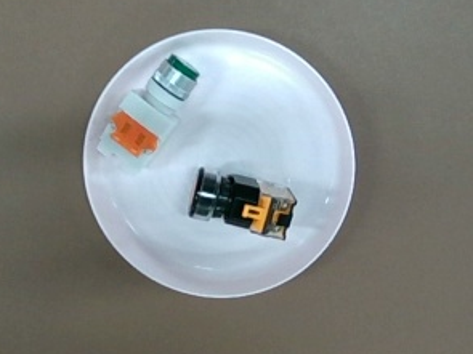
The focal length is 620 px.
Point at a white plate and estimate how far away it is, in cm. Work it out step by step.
Position in the image: (260, 116)
Opposite edges: (84, 163), (353, 163)
Span in pixels = 353 - 84 = 269 px
Actual span ≈ 18.4 cm
Distance = focal length * actual span / span in pixels = 620 * 18.4 / 269 = 42.4 cm
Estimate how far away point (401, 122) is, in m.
0.42
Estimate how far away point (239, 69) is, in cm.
41.8
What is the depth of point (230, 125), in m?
0.43
